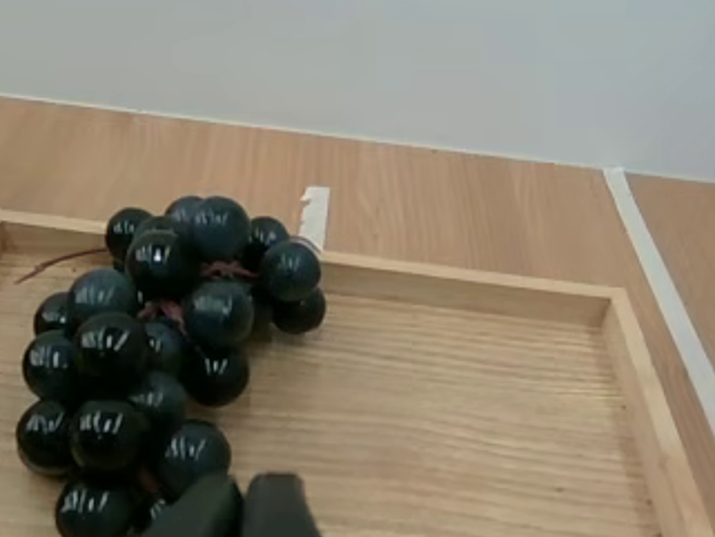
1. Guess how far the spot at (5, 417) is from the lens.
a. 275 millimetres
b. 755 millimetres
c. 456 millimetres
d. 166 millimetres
a
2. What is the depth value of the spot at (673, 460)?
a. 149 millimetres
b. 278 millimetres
b
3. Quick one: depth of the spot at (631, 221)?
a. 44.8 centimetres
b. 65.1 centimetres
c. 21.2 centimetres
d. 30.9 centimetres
a
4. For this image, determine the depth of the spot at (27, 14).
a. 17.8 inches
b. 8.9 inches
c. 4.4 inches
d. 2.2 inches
a
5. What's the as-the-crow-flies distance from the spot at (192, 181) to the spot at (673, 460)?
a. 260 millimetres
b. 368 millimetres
a
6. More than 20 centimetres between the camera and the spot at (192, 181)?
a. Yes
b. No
a
